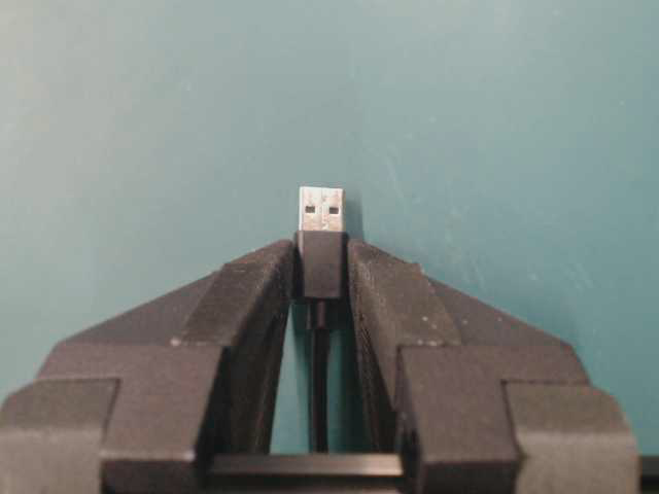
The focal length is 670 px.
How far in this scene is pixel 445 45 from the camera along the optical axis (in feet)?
0.54

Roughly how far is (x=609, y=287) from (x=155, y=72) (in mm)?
124

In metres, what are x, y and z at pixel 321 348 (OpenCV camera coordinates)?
(-0.001, 0.022, 0.163)

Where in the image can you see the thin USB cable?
(321, 256)

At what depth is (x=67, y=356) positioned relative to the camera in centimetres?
7.8

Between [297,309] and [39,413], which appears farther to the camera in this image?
[297,309]

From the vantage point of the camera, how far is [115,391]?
0.237ft

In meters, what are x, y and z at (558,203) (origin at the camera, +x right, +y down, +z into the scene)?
(0.052, -0.012, 0.151)

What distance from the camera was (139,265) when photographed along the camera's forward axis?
16.3 cm

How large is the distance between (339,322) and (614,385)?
0.211 feet

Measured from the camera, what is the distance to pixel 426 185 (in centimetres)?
15.7

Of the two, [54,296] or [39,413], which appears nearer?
[39,413]

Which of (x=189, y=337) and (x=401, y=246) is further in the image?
(x=401, y=246)

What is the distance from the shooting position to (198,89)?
17.4cm

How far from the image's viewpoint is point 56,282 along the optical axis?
0.544ft

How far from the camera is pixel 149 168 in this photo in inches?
6.70

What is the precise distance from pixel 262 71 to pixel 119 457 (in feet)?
0.42

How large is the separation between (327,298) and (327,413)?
0.089 feet
